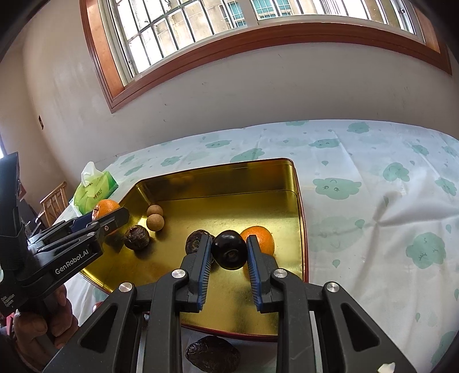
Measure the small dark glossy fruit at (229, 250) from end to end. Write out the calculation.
True span ≈ 2.3 cm
Edge pixels: (215, 261), (244, 240)
Span in pixels = sqrt((244 - 215)^2 + (261 - 240)^2) = 36 px
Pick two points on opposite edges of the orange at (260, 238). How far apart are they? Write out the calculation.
True span ≈ 2.9 cm
Edge pixels: (246, 228), (274, 247)
Span in pixels = sqrt((274 - 246)^2 + (247 - 228)^2) = 34 px
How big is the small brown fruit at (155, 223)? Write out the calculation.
True span ≈ 2.4 cm
Edge pixels: (155, 213), (155, 231)
Span in pixels = 231 - 213 = 18 px
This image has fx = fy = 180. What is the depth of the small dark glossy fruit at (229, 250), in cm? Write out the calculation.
Distance from the camera = focal length * true span / span in pixels = 180 * 2.3 / 36 = 11.5 cm
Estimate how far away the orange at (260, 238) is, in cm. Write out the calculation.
Distance from the camera = focal length * true span / span in pixels = 180 * 2.9 / 34 = 15.4 cm
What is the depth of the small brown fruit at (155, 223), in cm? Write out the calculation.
Distance from the camera = focal length * true span / span in pixels = 180 * 2.4 / 18 = 24.0 cm
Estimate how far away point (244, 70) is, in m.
0.44
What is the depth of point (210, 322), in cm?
12.2
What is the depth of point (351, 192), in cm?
18.1
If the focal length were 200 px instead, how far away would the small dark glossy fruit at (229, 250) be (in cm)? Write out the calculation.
Distance from the camera = focal length * true span / span in pixels = 200 * 2.3 / 36 = 12.8 cm
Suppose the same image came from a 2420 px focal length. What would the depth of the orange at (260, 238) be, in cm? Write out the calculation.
Distance from the camera = focal length * true span / span in pixels = 2420 * 2.9 / 34 = 206.4 cm
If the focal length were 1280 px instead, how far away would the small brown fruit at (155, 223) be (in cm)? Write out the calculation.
Distance from the camera = focal length * true span / span in pixels = 1280 * 2.4 / 18 = 170.7 cm
